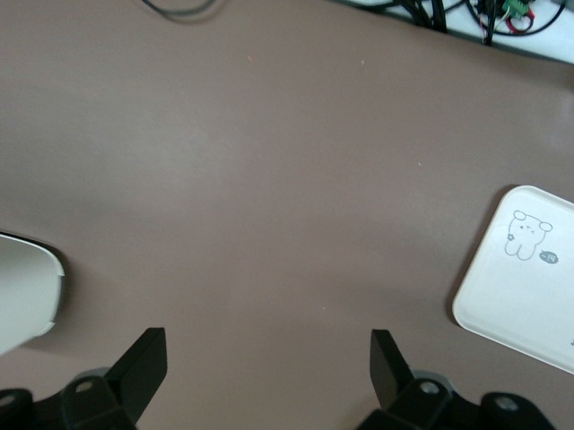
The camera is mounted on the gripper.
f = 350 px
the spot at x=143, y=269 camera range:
49.9 cm
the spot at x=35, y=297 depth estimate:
44.0 cm
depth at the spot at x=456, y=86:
47.8 cm
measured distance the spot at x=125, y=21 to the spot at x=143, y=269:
34.4 cm
